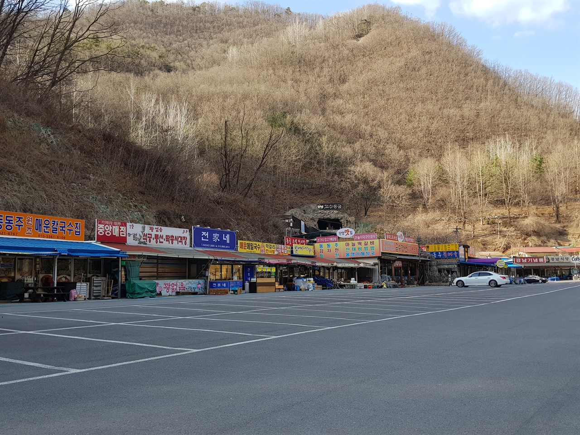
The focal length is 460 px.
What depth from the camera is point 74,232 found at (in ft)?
84.9

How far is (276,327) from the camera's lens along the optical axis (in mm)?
11461

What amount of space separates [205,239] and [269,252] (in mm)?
7706

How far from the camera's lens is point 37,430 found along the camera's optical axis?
157 inches

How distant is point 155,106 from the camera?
64062 millimetres

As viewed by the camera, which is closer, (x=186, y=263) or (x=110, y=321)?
(x=110, y=321)

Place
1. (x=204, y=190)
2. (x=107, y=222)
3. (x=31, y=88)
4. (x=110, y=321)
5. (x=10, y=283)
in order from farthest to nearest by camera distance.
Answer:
1. (x=204, y=190)
2. (x=31, y=88)
3. (x=107, y=222)
4. (x=10, y=283)
5. (x=110, y=321)

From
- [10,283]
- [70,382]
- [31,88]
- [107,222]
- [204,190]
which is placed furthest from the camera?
[204,190]

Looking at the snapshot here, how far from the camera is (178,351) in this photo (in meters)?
8.00

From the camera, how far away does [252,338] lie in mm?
9664

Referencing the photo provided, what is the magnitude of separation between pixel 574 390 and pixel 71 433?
5.43 m

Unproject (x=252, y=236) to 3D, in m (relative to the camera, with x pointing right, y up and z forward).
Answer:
(-4.45, -2.27, 54.41)

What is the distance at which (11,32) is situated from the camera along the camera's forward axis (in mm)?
33625

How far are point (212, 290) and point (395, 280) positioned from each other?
2617 cm

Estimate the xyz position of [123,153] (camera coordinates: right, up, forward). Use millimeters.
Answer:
(-16419, 6322, 45562)

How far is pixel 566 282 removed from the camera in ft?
191

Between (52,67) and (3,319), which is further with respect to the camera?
(52,67)

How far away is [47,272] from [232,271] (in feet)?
44.1

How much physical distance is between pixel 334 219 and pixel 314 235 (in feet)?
48.5

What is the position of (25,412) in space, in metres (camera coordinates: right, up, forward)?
(-2.58, -1.90, 4.51)

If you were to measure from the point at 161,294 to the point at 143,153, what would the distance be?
22807mm

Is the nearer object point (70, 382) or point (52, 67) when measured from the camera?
point (70, 382)

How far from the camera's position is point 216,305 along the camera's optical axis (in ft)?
62.1
